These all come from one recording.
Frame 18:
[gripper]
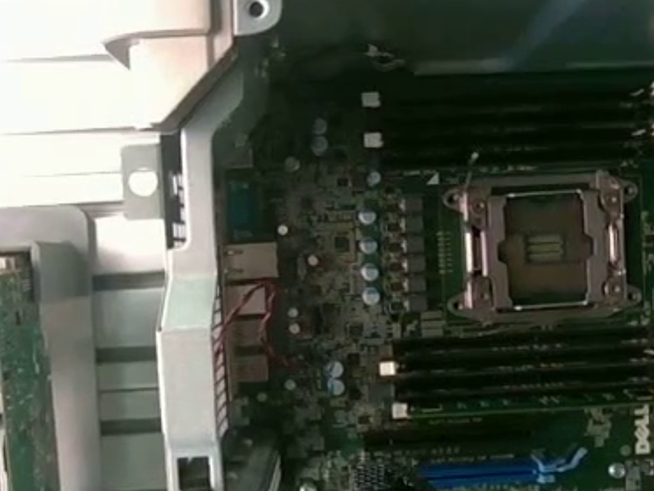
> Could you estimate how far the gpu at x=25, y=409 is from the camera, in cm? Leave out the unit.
31.7
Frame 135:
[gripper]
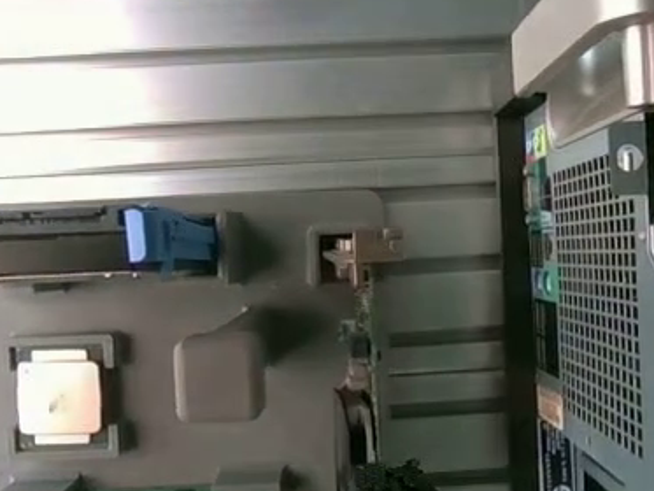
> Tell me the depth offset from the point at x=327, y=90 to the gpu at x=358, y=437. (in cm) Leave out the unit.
-8.5
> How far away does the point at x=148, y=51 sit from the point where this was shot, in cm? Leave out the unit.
37.9
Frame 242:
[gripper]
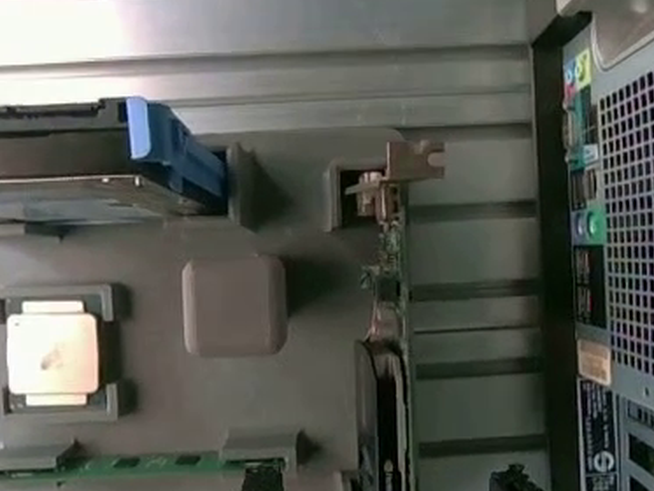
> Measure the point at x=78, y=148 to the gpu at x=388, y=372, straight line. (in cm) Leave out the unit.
13.9
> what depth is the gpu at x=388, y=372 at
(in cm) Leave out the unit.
26.4
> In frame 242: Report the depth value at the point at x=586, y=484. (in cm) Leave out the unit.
32.3
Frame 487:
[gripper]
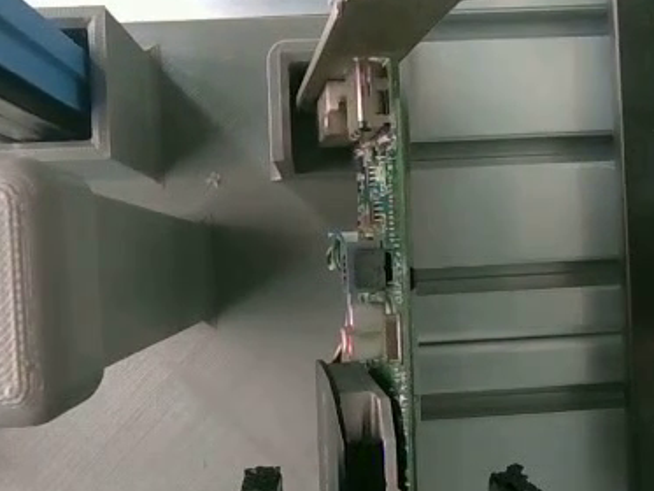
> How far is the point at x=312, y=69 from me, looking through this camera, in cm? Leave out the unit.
13.5
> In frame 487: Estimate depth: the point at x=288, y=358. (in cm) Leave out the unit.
21.3
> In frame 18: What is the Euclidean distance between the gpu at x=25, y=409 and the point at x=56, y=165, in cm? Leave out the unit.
13.4
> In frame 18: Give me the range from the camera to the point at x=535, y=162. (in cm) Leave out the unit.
35.8
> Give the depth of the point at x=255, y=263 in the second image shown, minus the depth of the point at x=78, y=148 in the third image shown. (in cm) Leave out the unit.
18.2
